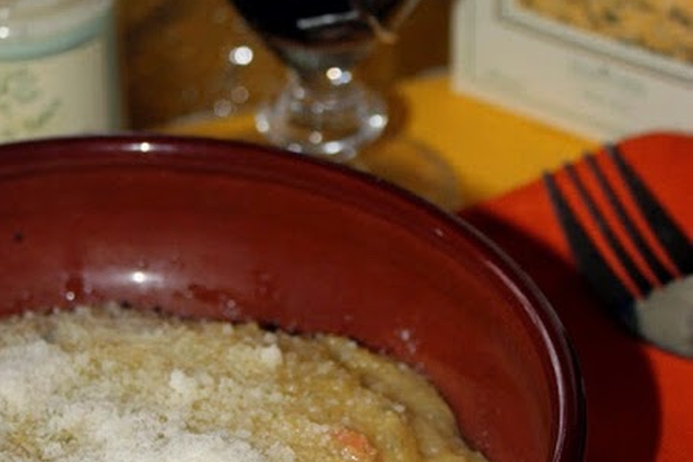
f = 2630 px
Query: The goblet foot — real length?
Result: I'd guess 0.039 m.
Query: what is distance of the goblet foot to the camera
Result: The goblet foot sits about 0.779 m away.
